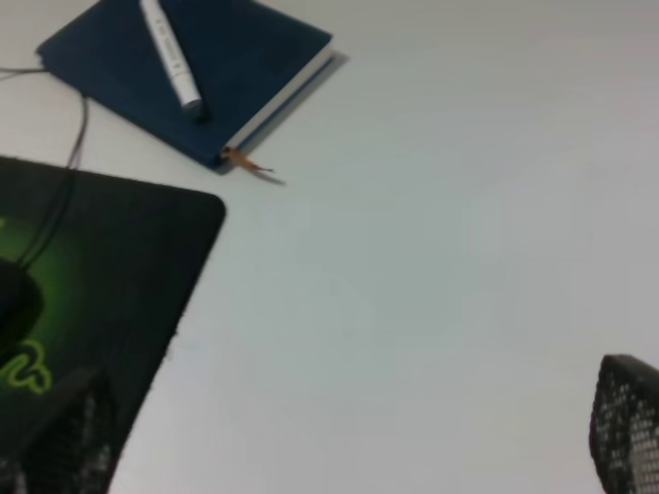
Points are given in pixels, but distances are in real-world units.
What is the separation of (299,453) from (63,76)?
37.1 cm

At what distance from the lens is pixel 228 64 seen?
1.713ft

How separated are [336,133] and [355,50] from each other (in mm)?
98

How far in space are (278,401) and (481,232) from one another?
183 millimetres

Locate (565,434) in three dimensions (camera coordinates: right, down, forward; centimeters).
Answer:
(13.3, 10.7, 36.0)

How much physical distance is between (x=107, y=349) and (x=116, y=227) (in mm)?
96

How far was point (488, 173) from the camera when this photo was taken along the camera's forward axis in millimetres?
469

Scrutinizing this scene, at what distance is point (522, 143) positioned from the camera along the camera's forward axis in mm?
483

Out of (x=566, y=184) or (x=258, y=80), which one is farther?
(x=258, y=80)

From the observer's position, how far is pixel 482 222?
1.457ft

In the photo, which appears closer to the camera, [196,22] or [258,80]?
[258,80]

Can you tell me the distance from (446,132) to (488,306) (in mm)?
155

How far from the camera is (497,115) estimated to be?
50.0 centimetres

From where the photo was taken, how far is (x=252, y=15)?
55.0cm

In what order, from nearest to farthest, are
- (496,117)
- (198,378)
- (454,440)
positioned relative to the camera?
(454,440) → (198,378) → (496,117)

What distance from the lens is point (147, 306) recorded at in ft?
1.38

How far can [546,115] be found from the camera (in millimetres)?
497

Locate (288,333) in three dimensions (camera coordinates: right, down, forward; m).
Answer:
(-0.028, 0.056, 0.404)

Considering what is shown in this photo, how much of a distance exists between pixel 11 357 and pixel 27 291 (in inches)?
1.87

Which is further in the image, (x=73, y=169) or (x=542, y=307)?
(x=73, y=169)

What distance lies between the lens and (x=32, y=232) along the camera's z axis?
0.46 metres

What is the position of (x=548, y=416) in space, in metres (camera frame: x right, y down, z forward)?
(0.125, 0.098, 0.366)

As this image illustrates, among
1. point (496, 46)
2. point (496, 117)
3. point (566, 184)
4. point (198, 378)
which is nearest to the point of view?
point (198, 378)
